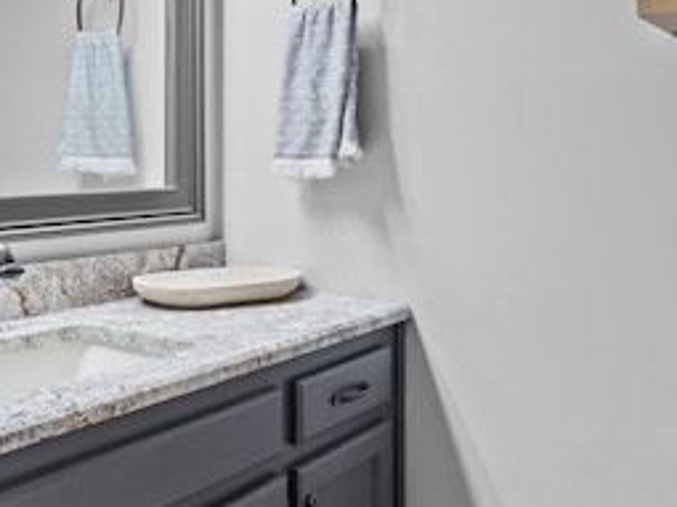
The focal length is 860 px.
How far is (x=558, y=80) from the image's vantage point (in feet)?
5.82

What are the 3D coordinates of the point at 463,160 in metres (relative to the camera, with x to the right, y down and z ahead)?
(0.28, -0.21, 1.91)

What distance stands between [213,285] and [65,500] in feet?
2.70

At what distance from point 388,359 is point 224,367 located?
62cm

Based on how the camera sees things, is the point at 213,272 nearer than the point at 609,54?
No

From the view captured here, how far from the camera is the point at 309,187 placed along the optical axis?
216 centimetres

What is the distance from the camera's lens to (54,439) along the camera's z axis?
3.81 ft

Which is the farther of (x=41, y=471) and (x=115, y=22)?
(x=115, y=22)

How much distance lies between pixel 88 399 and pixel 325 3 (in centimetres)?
122

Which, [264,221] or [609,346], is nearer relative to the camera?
[609,346]

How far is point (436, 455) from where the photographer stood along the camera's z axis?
200cm

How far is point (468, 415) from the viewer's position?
194cm

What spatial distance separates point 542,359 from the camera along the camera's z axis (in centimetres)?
183

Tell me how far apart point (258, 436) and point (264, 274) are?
624 millimetres

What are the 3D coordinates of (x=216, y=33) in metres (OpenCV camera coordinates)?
(-0.33, -0.60, 2.29)

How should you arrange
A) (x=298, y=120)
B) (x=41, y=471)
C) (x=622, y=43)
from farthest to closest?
(x=298, y=120) → (x=622, y=43) → (x=41, y=471)

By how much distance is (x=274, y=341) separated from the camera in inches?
62.6

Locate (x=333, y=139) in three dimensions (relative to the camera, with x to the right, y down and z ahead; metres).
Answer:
(-0.01, -0.26, 1.97)

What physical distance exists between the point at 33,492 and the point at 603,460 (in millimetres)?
1151

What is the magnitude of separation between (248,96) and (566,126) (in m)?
0.87

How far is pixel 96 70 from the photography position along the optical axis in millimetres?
2018

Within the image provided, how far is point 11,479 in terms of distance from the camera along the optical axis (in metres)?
1.11

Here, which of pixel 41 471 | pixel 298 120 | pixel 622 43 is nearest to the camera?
pixel 41 471
